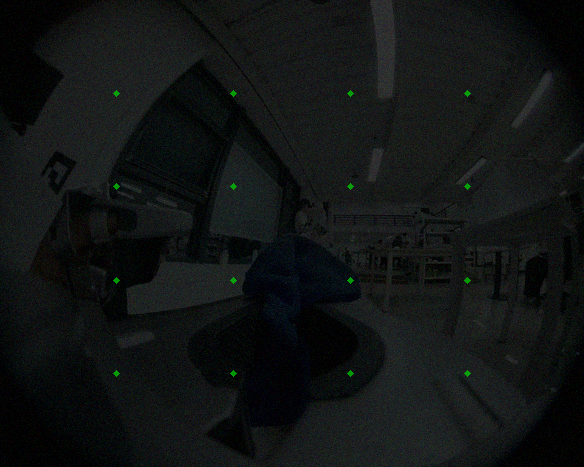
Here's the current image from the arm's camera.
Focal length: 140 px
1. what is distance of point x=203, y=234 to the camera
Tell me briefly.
About 118 centimeters from the camera.
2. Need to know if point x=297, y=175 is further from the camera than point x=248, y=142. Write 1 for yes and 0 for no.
1
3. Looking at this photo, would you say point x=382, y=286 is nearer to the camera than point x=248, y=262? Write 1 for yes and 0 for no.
0
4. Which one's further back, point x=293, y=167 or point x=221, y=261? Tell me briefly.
Looks like point x=293, y=167.
